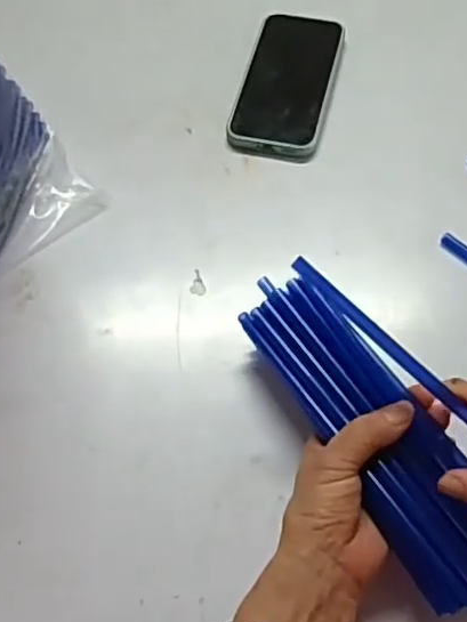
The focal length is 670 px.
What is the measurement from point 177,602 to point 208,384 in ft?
0.470

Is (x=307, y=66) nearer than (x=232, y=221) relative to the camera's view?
No

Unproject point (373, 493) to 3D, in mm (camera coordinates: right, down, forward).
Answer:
(80, 104, 375)

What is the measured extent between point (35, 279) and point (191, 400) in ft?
0.529

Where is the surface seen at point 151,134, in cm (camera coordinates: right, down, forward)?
(-7.2, -15.4, 58.9)

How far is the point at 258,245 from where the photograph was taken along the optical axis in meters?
0.527

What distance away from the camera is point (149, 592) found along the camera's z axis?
1.332 ft

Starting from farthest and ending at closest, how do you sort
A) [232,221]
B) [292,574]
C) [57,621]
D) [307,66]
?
[307,66]
[232,221]
[57,621]
[292,574]

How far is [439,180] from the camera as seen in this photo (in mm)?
544

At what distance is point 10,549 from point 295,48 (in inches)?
18.66

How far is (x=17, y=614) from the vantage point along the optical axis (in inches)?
15.94

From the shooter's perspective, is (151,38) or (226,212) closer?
(226,212)

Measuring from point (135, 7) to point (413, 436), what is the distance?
51.5 cm

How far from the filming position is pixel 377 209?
53.7 cm

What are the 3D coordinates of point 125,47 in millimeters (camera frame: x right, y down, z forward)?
(-102, -248, 640)

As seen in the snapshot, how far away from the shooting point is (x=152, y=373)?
473mm

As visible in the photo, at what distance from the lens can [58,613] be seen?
404 mm

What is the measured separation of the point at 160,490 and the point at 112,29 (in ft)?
1.478

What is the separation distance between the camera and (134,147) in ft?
1.903

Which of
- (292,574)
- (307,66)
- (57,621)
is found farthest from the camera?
(307,66)

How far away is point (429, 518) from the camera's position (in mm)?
364

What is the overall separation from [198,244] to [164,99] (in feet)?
0.532

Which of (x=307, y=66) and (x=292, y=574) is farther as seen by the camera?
(x=307, y=66)
